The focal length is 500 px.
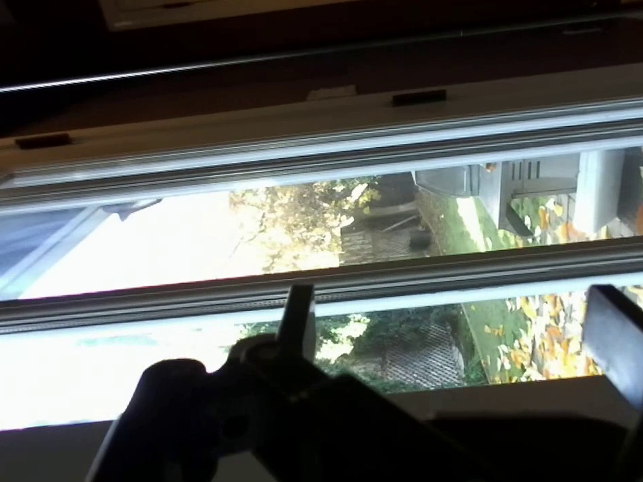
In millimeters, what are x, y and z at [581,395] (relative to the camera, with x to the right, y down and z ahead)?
(141, 84, 261)

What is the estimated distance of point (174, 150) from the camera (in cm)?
93.3

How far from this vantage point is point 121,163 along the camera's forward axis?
930mm

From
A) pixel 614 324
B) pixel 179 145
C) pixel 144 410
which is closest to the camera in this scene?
pixel 144 410

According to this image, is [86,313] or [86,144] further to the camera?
[86,144]

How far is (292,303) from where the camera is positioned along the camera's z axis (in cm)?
14.3

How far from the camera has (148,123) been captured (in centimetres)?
118.3

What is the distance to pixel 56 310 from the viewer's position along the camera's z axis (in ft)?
1.49

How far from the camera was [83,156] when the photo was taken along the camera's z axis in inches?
38.75

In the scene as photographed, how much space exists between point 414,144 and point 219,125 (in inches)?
17.95

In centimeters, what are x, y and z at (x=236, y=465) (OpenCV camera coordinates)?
(-4.4, 11.8, 26.6)

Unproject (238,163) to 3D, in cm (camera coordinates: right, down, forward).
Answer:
(-13.6, -12.8, 83.5)

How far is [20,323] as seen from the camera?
0.48 m

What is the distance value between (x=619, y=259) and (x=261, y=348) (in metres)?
0.40

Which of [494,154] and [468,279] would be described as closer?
[468,279]

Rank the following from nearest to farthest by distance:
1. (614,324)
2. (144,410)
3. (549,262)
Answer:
(144,410), (614,324), (549,262)

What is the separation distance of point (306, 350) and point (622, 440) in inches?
2.86

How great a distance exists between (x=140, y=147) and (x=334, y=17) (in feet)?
4.47

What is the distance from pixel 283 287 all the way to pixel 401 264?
10.3 centimetres

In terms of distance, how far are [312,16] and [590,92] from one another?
1.43m

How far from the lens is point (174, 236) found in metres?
0.89

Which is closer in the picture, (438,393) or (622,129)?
(438,393)

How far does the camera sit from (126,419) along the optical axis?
0.10 metres
